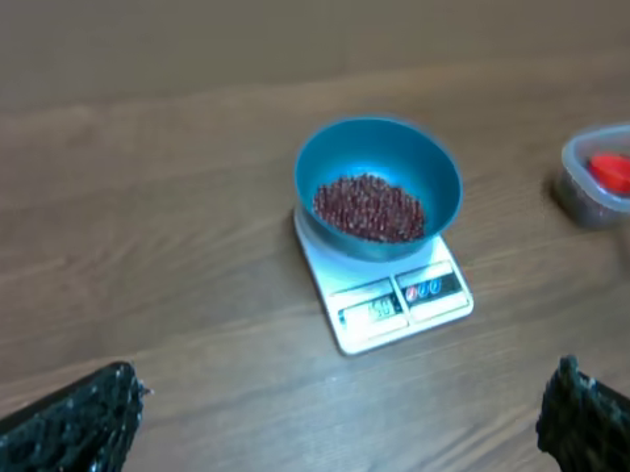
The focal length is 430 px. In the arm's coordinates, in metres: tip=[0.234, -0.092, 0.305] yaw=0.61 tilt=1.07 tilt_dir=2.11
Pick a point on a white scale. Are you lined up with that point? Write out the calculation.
White scale: pixel (389, 300)
Going straight down, the gripper lands: below the image
Error right in the image: about 0.082 m
Error up in the image: about 0.171 m
Image right, in the arm's axes = (cos(yaw), sin(yaw)) = (cos(0.61), sin(0.61)) = (0.820, 0.573)
Image up, in the arm's axes = (-sin(yaw), cos(yaw)) = (-0.573, 0.820)
Move = error right * image right + error up * image up = 0.082 * (0.820, 0.573) + 0.171 * (-0.573, 0.820) = (-0.031, 0.187) m
Goal = tip + move = (0.234, -0.092) + (-0.031, 0.187) = (0.203, 0.095) m
Distance to move = sqrt((-0.031)^2 + 0.187^2) = 0.190 m
Lined up (within 0.02 m)? 0.190 >= 0.02, so no
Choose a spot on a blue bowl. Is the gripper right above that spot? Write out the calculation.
Blue bowl: pixel (378, 145)
Going straight down, the gripper lands: below the image
Error right in the image: about 0.064 m
Error up in the image: about 0.337 m
Image right, in the arm's axes = (cos(yaw), sin(yaw)) = (cos(0.61), sin(0.61)) = (0.820, 0.573)
Image up, in the arm's axes = (-sin(yaw), cos(yaw)) = (-0.573, 0.820)
Move = error right * image right + error up * image up = 0.064 * (0.820, 0.573) + 0.337 * (-0.573, 0.820) = (-0.141, 0.313) m
Goal = tip + move = (0.234, -0.092) + (-0.141, 0.313) = (0.093, 0.221) m
Distance to move = sqrt((-0.141)^2 + 0.313^2) = 0.343 m
Lined up (within 0.02 m)? 0.343 >= 0.02, so no
